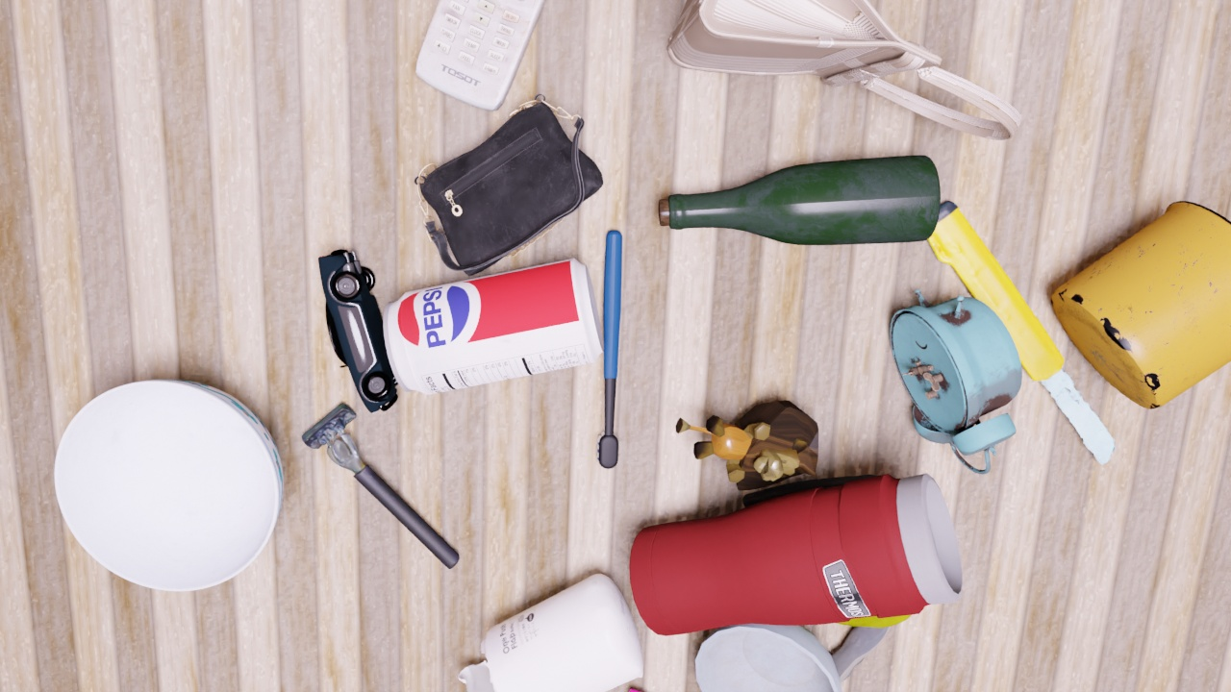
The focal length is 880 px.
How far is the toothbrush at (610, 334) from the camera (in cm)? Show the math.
Opposite edges: (613, 229), (607, 469)
Physical span parallel to the image plane ≈ 16.7 cm
Span in pixels = sqrt((613 - 607)^2 + (469 - 229)^2) = 240 px
Distance from the camera = focal length * physical span / span in pixels = 880 * 16.7 / 240 = 61.2 cm
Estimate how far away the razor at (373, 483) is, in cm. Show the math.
Opposite edges: (310, 427), (459, 557)
Physical span parallel to the image plane ≈ 14.2 cm
Span in pixels = sqrt((459 - 310)^2 + (557 - 427)^2) = 198 px
Distance from the camera = focal length * physical span / span in pixels = 880 * 14.2 / 198 = 63.1 cm
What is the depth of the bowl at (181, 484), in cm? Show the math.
Opposite edges: (53, 481), (282, 481)
Physical span parallel to the image plane ≈ 15.7 cm
Span in pixels = 282 - 53 = 229 px
Distance from the camera = focal length * physical span / span in pixels = 880 * 15.7 / 229 = 60.3 cm
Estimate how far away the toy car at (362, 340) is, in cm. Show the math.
Opposite edges: (341, 249), (373, 412)
Physical span parallel to the image plane ≈ 11.2 cm
Span in pixels = sqrt((373 - 341)^2 + (412 - 249)^2) = 166 px
Distance from the camera = focal length * physical span / span in pixels = 880 * 11.2 / 166 = 59.4 cm
